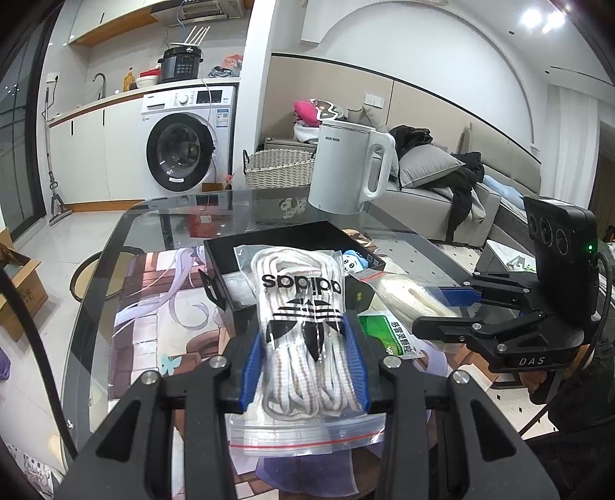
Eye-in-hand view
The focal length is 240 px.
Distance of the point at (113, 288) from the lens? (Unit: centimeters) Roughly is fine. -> 25
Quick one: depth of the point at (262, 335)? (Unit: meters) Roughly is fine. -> 0.10
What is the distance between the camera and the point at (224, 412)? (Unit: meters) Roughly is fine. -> 0.06
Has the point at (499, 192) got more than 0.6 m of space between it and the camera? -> Yep
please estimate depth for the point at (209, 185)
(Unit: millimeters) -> 1304
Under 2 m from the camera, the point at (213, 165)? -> Yep
